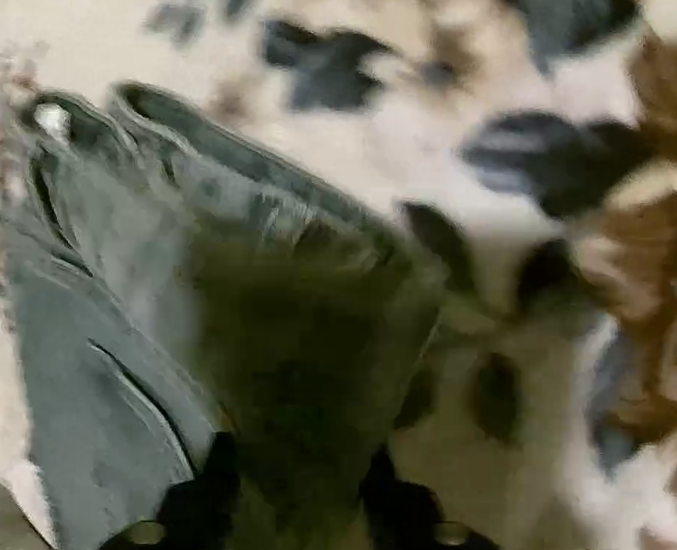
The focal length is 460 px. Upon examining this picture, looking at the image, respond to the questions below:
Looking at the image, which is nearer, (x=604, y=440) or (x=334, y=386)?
(x=604, y=440)

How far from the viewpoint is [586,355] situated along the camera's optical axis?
0.415ft

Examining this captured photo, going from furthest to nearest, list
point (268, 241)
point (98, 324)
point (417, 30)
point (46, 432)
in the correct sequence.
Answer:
1. point (46, 432)
2. point (98, 324)
3. point (268, 241)
4. point (417, 30)

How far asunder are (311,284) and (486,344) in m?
0.065

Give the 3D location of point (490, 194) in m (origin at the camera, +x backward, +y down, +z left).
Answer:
(-0.140, -0.027, -0.049)

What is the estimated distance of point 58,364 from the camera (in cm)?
27.1

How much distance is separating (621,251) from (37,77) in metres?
0.393

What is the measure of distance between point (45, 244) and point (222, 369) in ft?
0.589

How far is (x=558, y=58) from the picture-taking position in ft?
0.405

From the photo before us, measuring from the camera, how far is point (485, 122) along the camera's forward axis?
138 millimetres

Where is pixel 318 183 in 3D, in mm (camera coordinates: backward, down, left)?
(-168, -34, 7)

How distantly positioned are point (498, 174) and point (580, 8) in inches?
2.67

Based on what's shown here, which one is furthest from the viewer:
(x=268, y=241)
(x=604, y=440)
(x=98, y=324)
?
(x=98, y=324)

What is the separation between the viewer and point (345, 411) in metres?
0.161

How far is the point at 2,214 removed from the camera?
1.016ft

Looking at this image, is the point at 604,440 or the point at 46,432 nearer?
the point at 604,440

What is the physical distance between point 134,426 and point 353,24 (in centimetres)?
23.1

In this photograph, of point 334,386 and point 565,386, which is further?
point 334,386

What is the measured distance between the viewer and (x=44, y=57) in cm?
27.8

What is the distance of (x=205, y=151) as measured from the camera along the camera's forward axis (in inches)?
7.56

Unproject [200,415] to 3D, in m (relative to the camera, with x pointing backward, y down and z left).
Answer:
(-0.199, 0.065, 0.064)

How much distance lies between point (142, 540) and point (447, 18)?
17.0 cm

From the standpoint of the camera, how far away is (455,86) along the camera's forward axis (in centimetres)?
14.1
